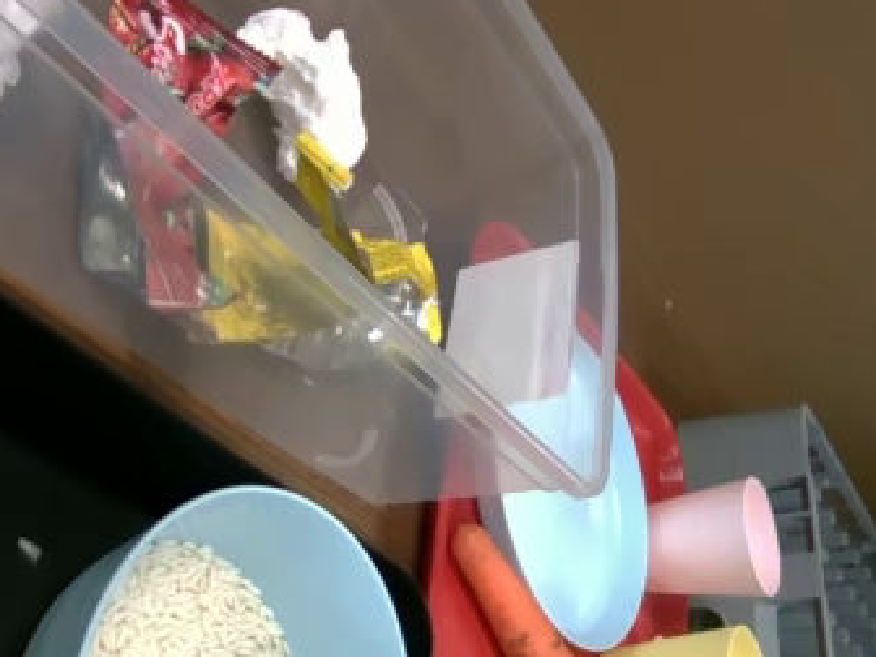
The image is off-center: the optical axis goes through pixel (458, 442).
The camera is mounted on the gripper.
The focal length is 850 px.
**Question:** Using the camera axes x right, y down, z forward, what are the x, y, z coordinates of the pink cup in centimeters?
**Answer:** 15.9, 7.0, 51.3

